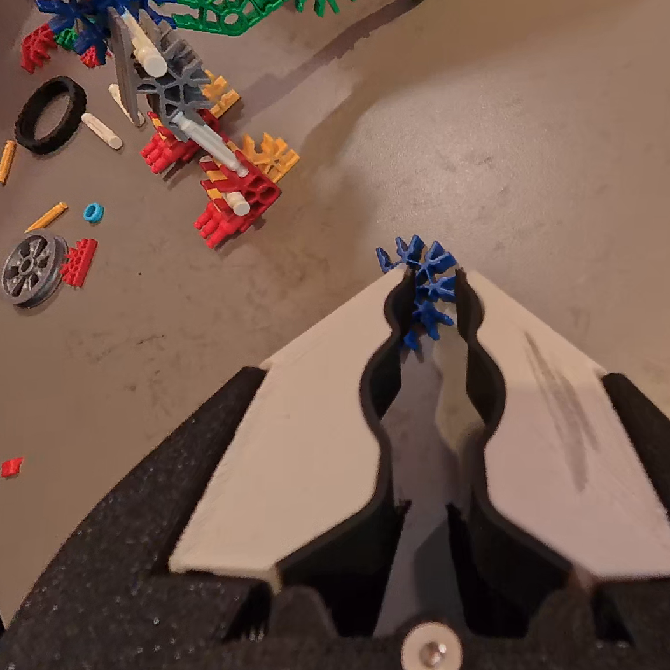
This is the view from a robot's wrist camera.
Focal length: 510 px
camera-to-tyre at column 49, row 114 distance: 12.6 inches.
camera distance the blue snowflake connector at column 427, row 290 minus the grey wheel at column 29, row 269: -4.5 inches.
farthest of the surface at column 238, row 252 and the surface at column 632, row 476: The surface at column 238, row 252.
